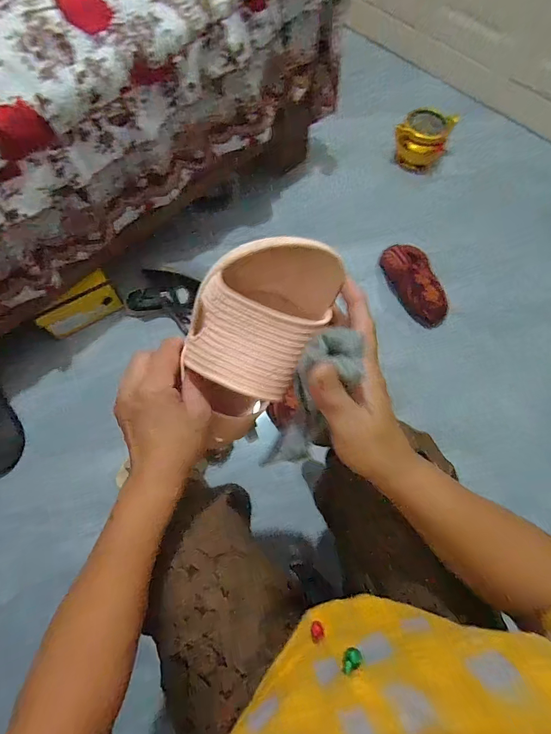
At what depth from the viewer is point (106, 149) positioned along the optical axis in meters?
0.643

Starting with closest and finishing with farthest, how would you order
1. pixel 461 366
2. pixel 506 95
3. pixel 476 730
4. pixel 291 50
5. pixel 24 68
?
pixel 476 730 < pixel 24 68 < pixel 291 50 < pixel 461 366 < pixel 506 95

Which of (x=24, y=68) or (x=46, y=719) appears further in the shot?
(x=24, y=68)

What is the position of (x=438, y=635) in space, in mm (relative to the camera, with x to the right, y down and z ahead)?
(121, 200, 273)

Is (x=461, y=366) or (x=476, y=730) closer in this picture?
(x=476, y=730)

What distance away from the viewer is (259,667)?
33.3 centimetres

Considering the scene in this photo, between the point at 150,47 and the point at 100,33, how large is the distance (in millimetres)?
75

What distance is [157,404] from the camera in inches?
11.35

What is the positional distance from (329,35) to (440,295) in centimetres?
68.0

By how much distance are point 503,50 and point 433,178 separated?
72.3 centimetres

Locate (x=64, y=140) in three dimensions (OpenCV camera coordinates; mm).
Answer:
(-335, -360, 584)

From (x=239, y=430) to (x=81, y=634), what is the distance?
20.6 cm

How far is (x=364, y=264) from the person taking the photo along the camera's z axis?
1.227m

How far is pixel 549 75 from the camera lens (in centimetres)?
128.4

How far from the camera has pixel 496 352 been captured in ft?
2.956

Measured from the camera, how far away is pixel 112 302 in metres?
0.903

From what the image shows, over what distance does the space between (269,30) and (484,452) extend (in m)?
1.073

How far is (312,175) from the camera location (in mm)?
1169

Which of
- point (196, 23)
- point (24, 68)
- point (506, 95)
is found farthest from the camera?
point (506, 95)

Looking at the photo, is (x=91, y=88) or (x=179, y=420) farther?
(x=91, y=88)

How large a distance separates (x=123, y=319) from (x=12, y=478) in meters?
0.426

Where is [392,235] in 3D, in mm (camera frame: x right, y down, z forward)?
(374, -421, 1173)

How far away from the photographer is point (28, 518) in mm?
805
